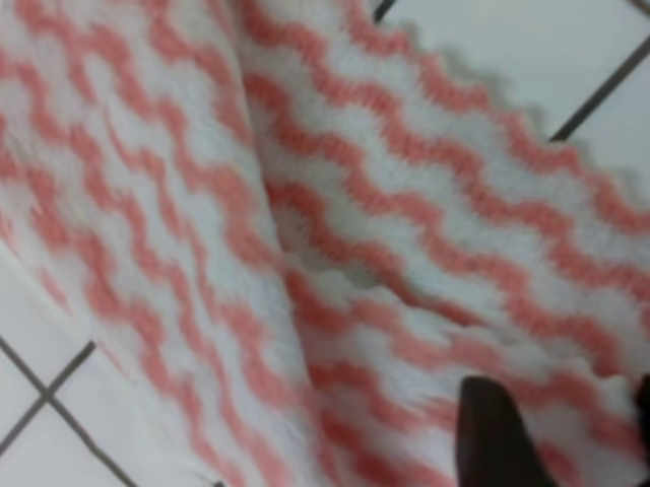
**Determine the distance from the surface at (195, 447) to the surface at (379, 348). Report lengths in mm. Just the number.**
48

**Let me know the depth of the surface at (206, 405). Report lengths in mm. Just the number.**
137

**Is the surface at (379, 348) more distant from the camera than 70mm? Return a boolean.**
true

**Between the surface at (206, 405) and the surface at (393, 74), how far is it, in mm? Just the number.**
83

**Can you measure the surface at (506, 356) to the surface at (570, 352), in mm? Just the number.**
13

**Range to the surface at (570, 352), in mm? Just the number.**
127

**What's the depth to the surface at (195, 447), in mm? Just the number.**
141

